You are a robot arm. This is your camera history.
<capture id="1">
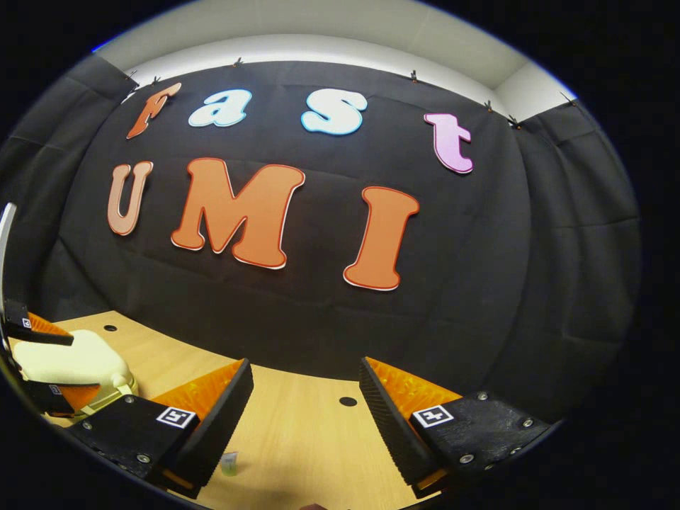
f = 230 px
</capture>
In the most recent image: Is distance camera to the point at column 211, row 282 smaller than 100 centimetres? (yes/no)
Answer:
yes
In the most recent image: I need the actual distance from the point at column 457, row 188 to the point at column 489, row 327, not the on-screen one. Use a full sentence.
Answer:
The point at column 489, row 327 lies at a distance from the point at column 457, row 188 of about 55.9 centimetres.
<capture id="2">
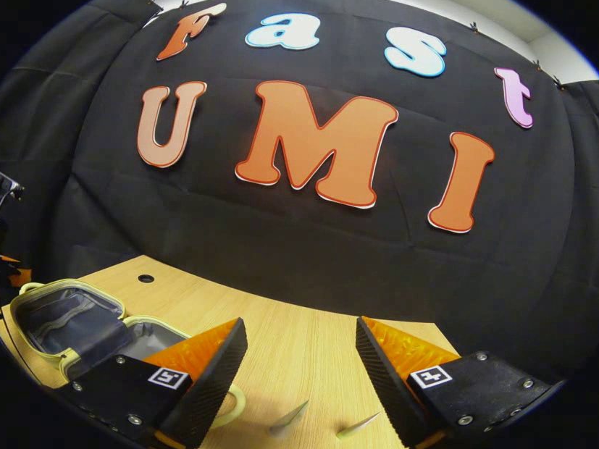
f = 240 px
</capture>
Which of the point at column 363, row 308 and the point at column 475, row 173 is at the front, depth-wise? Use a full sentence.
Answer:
Of the point at column 475, row 173 and the point at column 363, row 308, the one nearer the lens is the point at column 475, row 173.
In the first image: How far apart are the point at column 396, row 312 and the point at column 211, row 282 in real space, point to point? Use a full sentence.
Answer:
Measured point to point, the point at column 396, row 312 and the point at column 211, row 282 are 54.2 centimetres apart.
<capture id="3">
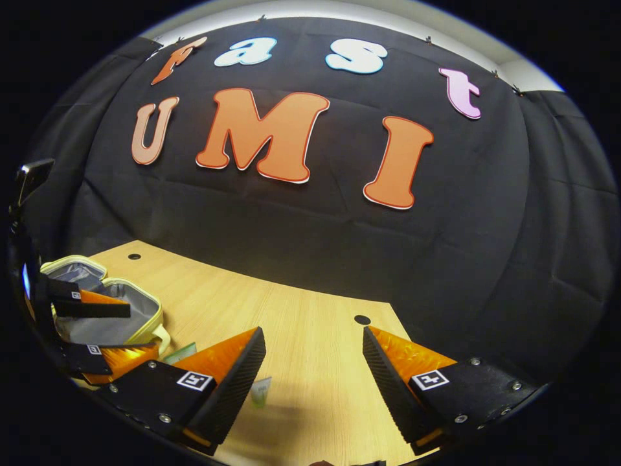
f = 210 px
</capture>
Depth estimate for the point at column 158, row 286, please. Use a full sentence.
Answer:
The point at column 158, row 286 is at a depth of 47.6 centimetres.
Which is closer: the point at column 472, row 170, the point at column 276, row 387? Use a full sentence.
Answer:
Out of the point at column 472, row 170 and the point at column 276, row 387, closest to the camera is the point at column 276, row 387.
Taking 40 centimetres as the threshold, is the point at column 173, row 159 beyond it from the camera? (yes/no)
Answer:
yes
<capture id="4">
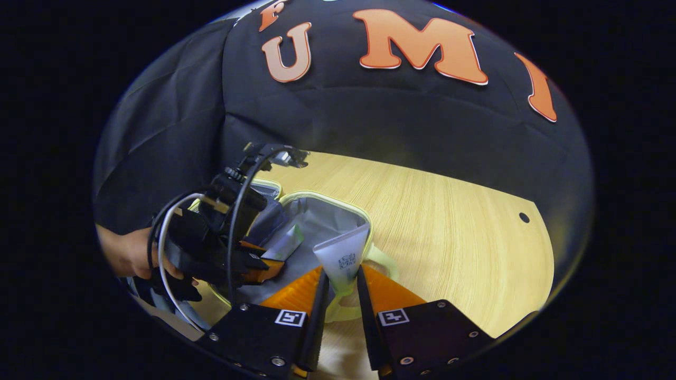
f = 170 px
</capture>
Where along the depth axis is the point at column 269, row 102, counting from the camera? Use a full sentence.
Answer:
The camera is separated from the point at column 269, row 102 by 59.1 centimetres.
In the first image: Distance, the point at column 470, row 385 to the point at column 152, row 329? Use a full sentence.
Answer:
The distance from the point at column 470, row 385 to the point at column 152, row 329 is 126.8 centimetres.
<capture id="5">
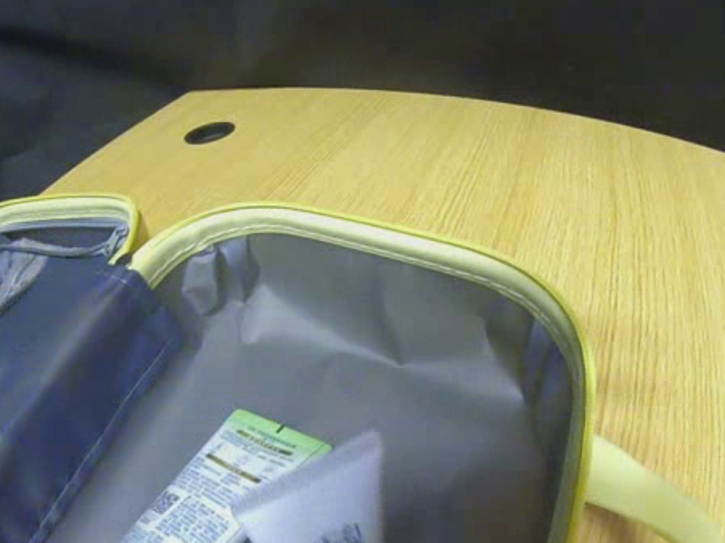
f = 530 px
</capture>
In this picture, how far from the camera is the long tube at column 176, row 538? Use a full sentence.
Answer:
In this image, the depth of the long tube at column 176, row 538 is roughly 15.9 centimetres.
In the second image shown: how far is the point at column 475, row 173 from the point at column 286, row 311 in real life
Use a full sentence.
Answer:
A string stretched from the point at column 286, row 311 to the point at column 475, row 173 would measure 70.0 centimetres.
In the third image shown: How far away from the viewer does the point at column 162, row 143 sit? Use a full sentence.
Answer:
From where the picture was taken, the point at column 162, row 143 is about 53.8 centimetres away.
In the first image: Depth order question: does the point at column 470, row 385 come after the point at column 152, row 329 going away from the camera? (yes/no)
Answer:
yes
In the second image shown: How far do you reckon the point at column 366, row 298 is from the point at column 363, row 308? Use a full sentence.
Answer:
As the crow flies, the point at column 366, row 298 to the point at column 363, row 308 is 4.7 centimetres.
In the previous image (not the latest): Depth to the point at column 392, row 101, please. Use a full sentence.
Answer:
Along the camera's viewing axis, the point at column 392, row 101 is 41.3 centimetres out.
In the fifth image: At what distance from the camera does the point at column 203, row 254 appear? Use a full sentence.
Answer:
The point at column 203, row 254 has a depth from the camera of 24.3 centimetres.
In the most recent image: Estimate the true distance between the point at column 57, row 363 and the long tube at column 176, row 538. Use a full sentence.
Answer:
The estimated distance from the long tube at column 176, row 538 to the point at column 57, row 363 is 9.0 centimetres.
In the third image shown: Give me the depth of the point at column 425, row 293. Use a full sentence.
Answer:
The point at column 425, row 293 appears at a camera distance of 65.5 centimetres.
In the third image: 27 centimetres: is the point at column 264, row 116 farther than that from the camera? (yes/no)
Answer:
yes
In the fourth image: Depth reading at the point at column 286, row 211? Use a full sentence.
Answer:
The point at column 286, row 211 lies at roughly 34.0 centimetres from the camera.
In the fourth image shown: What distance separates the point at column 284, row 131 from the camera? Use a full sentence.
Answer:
Looking through the camera, the point at column 284, row 131 is about 68.5 centimetres away.
